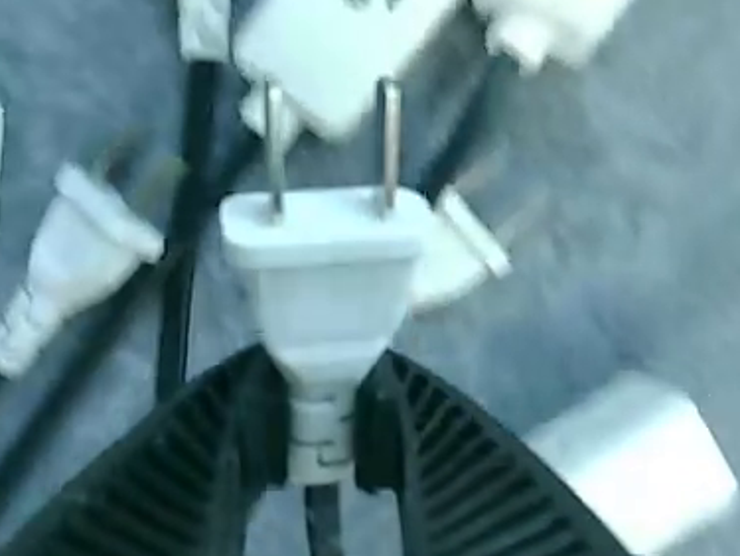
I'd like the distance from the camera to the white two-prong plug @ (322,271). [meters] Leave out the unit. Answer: 0.108
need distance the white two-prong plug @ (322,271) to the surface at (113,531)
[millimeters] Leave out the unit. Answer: 37
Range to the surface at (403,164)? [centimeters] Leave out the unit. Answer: 18.8
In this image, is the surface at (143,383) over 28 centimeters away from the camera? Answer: no
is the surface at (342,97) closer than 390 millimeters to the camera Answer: yes
